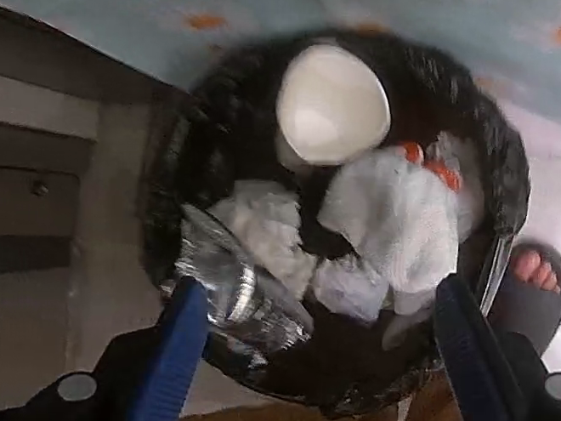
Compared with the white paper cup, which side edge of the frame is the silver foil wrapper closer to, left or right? left
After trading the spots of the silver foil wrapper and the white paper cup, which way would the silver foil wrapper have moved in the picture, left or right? right
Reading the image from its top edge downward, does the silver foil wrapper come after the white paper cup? yes
